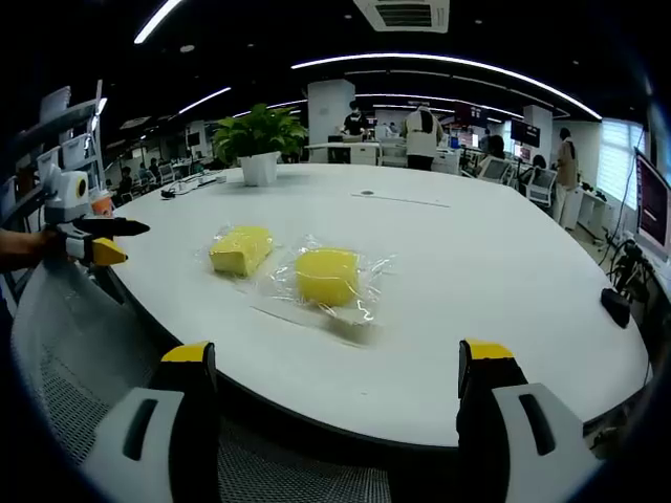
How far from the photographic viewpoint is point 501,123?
160.26 inches

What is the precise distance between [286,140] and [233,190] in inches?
11.56

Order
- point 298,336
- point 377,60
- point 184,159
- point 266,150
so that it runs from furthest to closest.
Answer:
point 184,159 > point 377,60 > point 266,150 > point 298,336

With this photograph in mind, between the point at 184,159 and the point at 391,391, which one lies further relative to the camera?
the point at 184,159

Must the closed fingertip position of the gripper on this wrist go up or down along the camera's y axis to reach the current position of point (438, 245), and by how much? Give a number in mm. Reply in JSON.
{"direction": "up", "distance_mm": 58}

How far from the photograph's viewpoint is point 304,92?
4.899 m

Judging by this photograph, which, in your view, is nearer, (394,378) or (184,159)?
(394,378)

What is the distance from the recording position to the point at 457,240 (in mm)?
383

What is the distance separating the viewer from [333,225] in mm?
450

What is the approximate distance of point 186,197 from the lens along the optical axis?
32.32 inches

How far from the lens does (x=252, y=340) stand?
0.207 m

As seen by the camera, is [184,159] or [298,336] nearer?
[298,336]

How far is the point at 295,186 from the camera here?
0.776 m

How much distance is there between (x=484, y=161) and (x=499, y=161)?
6.95 inches

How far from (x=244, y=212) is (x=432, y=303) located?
51.1 cm

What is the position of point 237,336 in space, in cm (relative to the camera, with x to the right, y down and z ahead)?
(-10.9, 9.8, 21.0)

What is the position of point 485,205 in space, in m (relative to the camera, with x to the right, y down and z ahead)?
(0.467, -0.131, 0.574)

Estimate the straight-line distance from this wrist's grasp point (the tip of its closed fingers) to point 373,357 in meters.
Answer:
0.081

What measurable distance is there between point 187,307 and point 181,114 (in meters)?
7.199

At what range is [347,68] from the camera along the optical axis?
12.696 feet

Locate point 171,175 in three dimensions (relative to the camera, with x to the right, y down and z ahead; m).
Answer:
(-4.411, -1.909, 4.414)

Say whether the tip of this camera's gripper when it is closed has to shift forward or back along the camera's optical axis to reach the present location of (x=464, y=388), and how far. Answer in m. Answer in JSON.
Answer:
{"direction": "back", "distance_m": 0.064}

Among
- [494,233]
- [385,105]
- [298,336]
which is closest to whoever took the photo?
[298,336]

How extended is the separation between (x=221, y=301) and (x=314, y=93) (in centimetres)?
606.9

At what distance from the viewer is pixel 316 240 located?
1.307ft

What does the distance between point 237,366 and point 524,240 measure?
57.8cm

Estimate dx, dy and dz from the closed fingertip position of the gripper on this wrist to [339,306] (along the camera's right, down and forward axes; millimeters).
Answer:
(-9, 14, 124)
